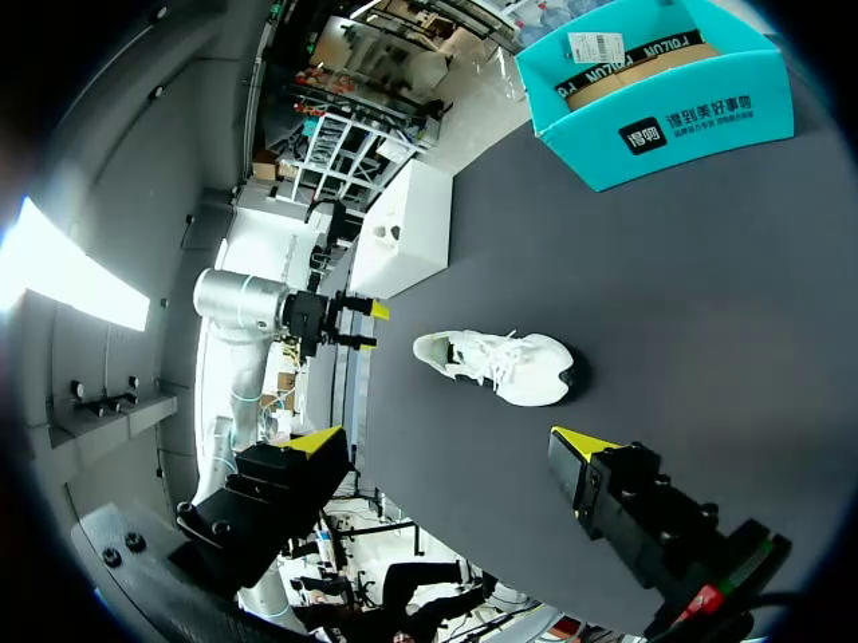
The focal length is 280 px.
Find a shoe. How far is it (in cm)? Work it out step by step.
Location: (531, 369)
Edges: (498, 394), (504, 336)
Apparent span = sqrt((504 - 498)^2 + (394 - 336)^2) = 58 px
Physical span ≈ 8.4 cm
Depth = focal length * physical span / apparent span = 280 * 8.4 / 58 = 40.6 cm
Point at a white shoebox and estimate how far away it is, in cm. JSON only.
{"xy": [412, 210], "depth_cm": 64.1}
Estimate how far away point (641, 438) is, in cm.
27.1
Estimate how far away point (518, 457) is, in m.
0.425
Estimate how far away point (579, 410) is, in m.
0.355
